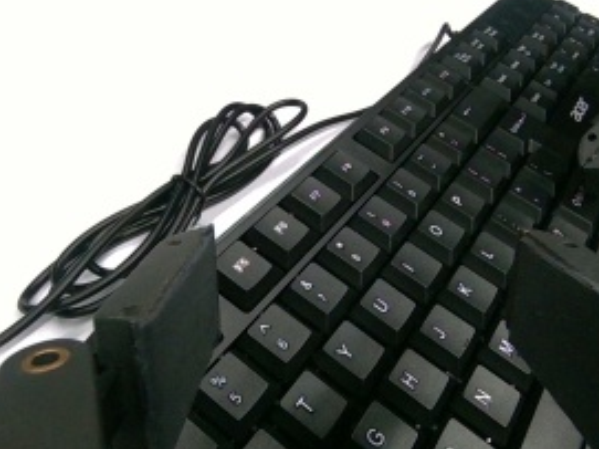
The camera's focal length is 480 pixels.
nearer the camera? the spot at pixel 527,18 or the spot at pixel 334,405
The spot at pixel 334,405
nearer the camera? the spot at pixel 421,332 or the spot at pixel 432,51
The spot at pixel 421,332
nearer the camera? the spot at pixel 175,158 or the spot at pixel 381,301
The spot at pixel 381,301
For the log: distance between the spot at pixel 421,332 and the spot at pixel 175,158? A rough figure will do.
Approx. 12 cm
What distance separates the spot at pixel 166,383 from the camera? A rough figure will do.
Approx. 7 cm
